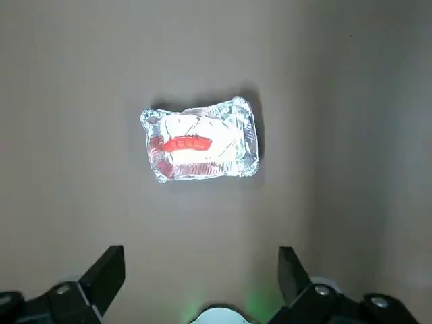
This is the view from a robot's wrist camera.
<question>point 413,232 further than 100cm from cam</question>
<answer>no</answer>
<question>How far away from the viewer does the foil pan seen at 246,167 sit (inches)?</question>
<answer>20.8</answer>
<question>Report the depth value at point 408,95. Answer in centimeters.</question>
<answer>49.7</answer>
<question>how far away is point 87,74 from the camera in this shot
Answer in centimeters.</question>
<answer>54.7</answer>
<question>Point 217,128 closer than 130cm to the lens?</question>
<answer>yes</answer>
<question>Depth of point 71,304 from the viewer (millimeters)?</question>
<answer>87</answer>
